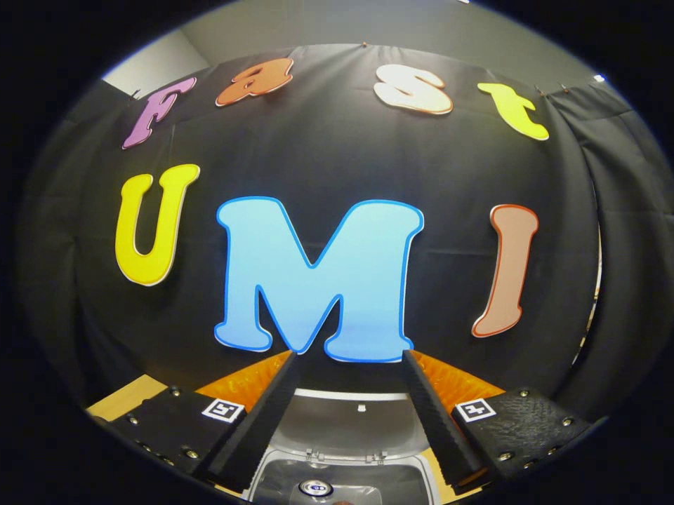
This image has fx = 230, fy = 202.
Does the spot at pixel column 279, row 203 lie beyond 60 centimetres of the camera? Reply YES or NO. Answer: NO
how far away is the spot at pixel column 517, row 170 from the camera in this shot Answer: 32.4 centimetres
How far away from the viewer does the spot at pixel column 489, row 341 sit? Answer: 34.3 centimetres
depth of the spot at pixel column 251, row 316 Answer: 33.8 centimetres
